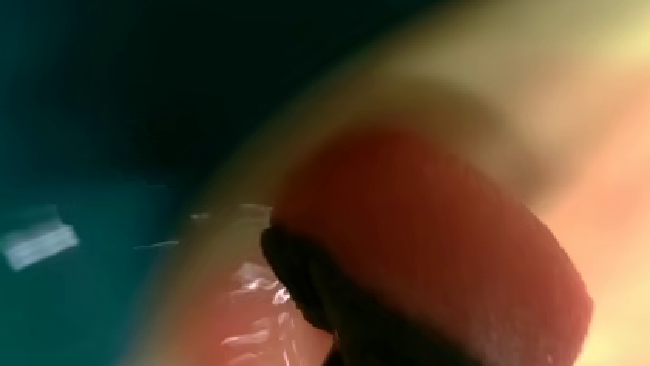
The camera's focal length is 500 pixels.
Query: The red sponge near (451, 278) nearer to the lens than the spot at pixel (246, 306)? Reply YES or NO.
Result: YES
Query: what's the real distance the spot at pixel (413, 232) to the red sponge near (451, 278)
Result: 0.9 cm
Query: For this image, determine the depth of the spot at pixel (16, 48).
Result: 7.6 cm
Query: Give an estimate of the distance between the spot at pixel (394, 365) and the spot at pixel (16, 48).
Result: 7.1 cm
Query: Tell me the distance between the spot at pixel (287, 189) and the spot at pixel (397, 207).
Result: 1.9 cm
